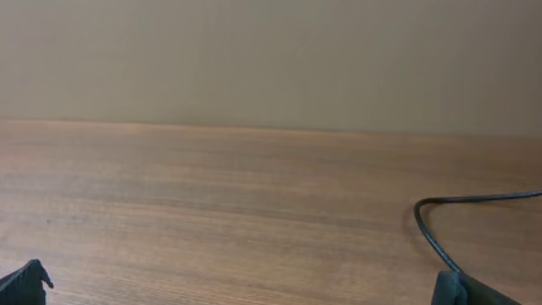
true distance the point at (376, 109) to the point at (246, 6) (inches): 9.4
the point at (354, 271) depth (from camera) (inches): 14.4
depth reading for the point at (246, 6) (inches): 22.6
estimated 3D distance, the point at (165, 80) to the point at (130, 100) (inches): 3.2
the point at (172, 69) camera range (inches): 25.3
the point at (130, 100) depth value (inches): 26.8
